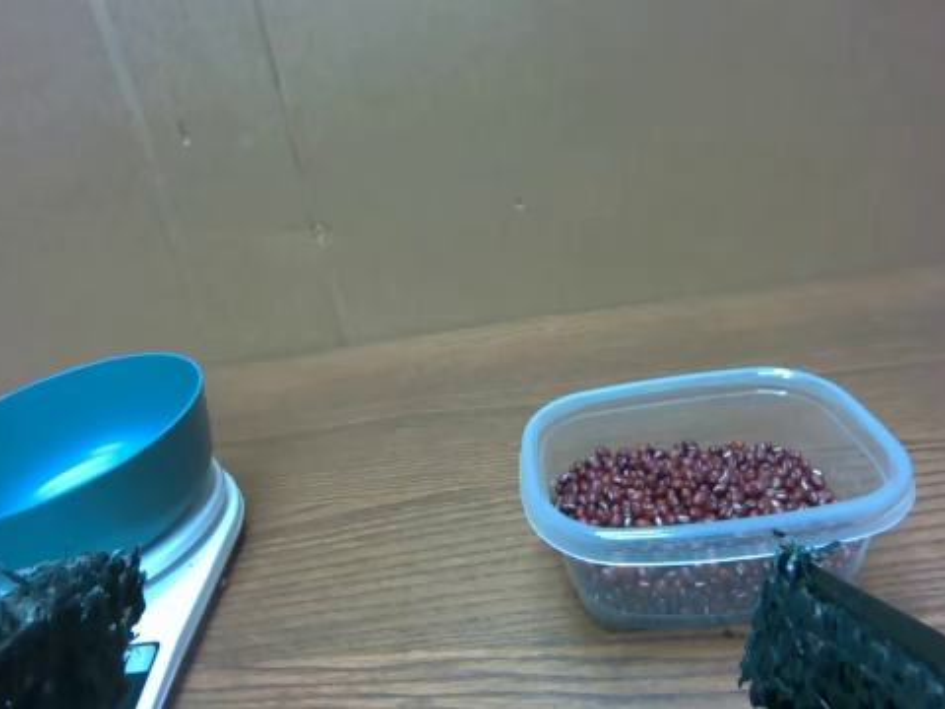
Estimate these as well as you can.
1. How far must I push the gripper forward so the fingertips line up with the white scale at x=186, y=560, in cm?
19.9 centimetres
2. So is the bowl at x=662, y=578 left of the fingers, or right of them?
right
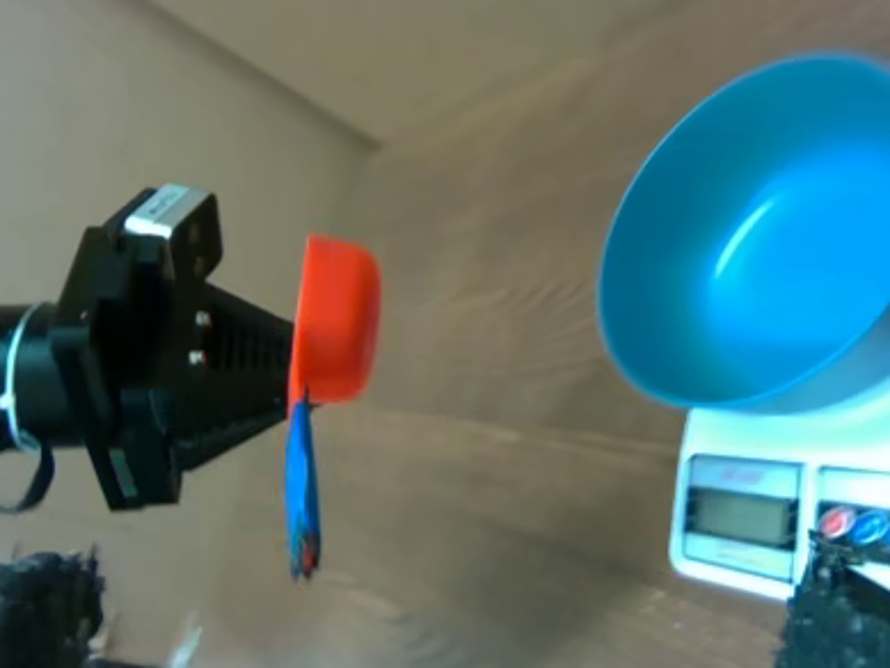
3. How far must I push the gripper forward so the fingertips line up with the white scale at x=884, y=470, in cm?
19.0 centimetres
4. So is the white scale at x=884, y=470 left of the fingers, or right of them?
right
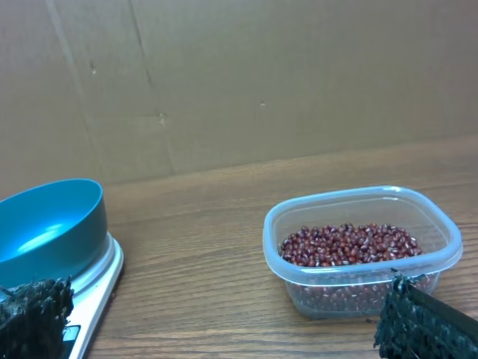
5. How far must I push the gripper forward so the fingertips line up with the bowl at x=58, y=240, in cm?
18.0 centimetres
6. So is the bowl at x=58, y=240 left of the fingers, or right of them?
left
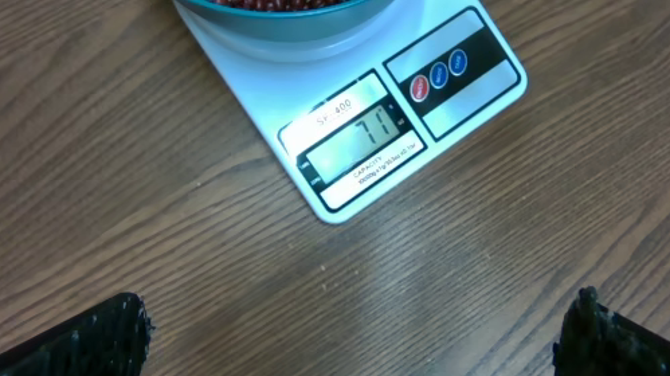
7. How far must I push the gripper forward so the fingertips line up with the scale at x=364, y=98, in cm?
16.9 centimetres
